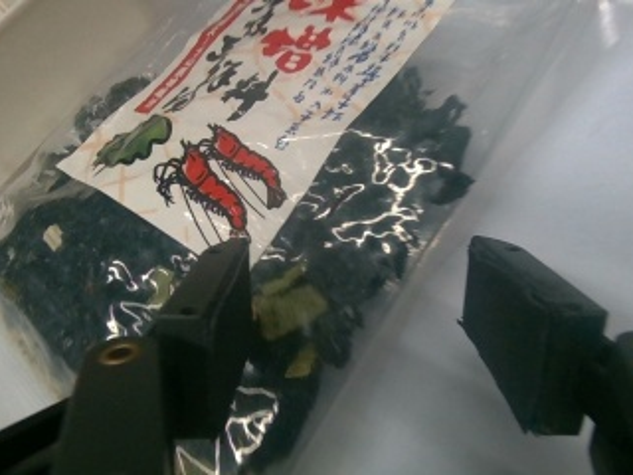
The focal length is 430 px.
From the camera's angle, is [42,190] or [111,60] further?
[111,60]

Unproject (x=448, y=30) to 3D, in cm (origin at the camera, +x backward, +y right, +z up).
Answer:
(-13.3, 4.1, 6.4)

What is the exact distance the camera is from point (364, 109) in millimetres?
123

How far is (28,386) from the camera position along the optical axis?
150mm

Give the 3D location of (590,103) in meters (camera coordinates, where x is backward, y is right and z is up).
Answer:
(-0.136, 0.088, 0.043)

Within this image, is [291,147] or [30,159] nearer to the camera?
[291,147]

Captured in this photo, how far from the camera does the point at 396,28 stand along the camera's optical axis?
137mm

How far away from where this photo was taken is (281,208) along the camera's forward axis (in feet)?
0.377

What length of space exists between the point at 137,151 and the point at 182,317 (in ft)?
0.298

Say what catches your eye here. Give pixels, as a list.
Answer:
- clear bag (319, 149)

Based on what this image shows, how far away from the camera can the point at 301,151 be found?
0.120 m

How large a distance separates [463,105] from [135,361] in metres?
0.106

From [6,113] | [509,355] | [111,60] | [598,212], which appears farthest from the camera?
[111,60]

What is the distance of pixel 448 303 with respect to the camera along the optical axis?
0.120 metres

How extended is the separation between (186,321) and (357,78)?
0.094 metres

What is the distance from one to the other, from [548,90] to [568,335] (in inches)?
4.27

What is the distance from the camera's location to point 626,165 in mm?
123

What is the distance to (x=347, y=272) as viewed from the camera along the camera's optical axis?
107 millimetres
